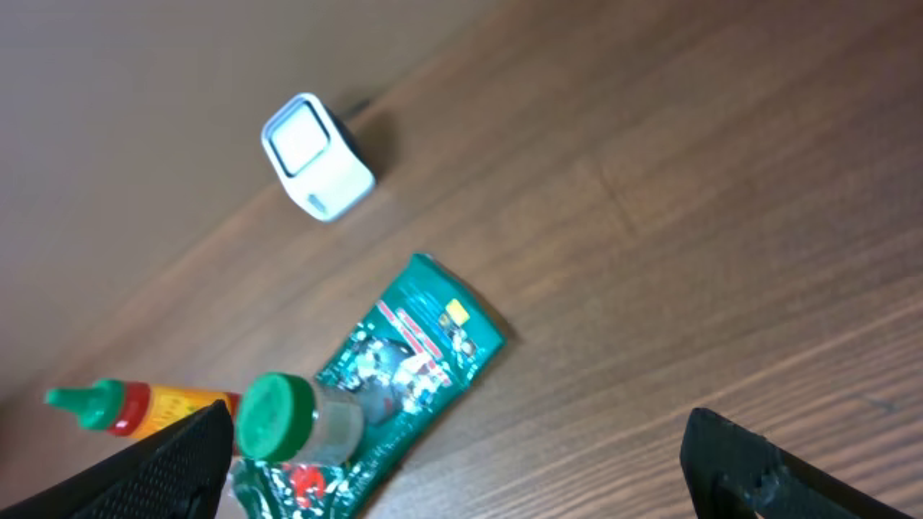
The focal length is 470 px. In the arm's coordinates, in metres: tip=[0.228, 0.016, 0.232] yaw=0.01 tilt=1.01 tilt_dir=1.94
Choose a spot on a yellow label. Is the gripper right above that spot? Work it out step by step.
Yellow label: at (178, 402)
Going straight down, the gripper lands at: (655, 479)
Error right in the picture: about -0.373 m
Error up in the picture: about 0.062 m
Picture right, in the arm's axes = (cos(yaw), sin(yaw)) = (cos(0.01), sin(0.01)) = (1.000, 0.010)
Picture up, in the arm's axes = (-sin(yaw), cos(yaw)) = (-0.010, 1.000)
Move = error right * picture right + error up * picture up = -0.373 * (1.000, 0.010) + 0.062 * (-0.010, 1.000) = (-0.374, 0.058) m
Target = tip + move = (0.228, 0.016) + (-0.374, 0.058) = (-0.146, 0.074) m
Distance to move = sqrt((-0.374)^2 + 0.058^2) = 0.378 m
Lined up (within 0.02 m)? 0.378 >= 0.02, so no
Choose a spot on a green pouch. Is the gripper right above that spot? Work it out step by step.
Green pouch: at (427, 323)
Going straight down, the gripper lands at: (655, 479)
Error right in the picture: about -0.162 m
Error up in the picture: about 0.124 m
Picture right, in the arm's axes = (cos(yaw), sin(yaw)) = (cos(0.01), sin(0.01)) = (1.000, 0.010)
Picture up, in the arm's axes = (-sin(yaw), cos(yaw)) = (-0.010, 1.000)
Move = error right * picture right + error up * picture up = -0.162 * (1.000, 0.010) + 0.124 * (-0.010, 1.000) = (-0.163, 0.122) m
Target = tip + move = (0.228, 0.016) + (-0.163, 0.122) = (0.065, 0.138) m
Distance to move = sqrt((-0.163)^2 + 0.122^2) = 0.204 m
Lined up (within 0.02 m)? 0.204 >= 0.02, so no
